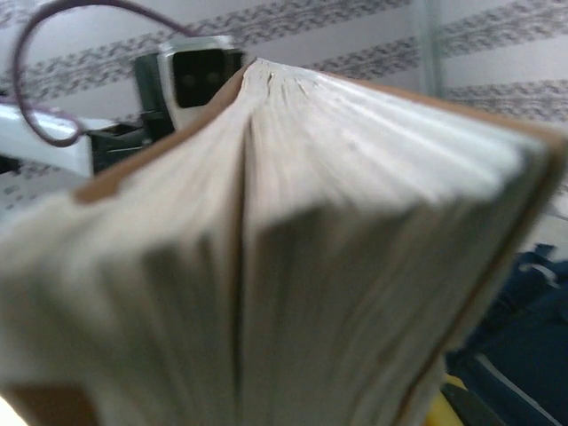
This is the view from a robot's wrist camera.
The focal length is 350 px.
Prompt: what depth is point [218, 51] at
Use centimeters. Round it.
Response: about 24 centimeters

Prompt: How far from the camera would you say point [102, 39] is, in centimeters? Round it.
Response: about 67 centimeters

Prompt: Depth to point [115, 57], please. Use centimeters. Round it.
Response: about 69 centimeters

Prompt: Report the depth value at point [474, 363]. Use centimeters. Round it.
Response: about 33 centimeters

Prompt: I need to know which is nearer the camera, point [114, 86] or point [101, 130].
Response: point [101, 130]

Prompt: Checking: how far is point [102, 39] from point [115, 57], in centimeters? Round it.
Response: about 4 centimeters

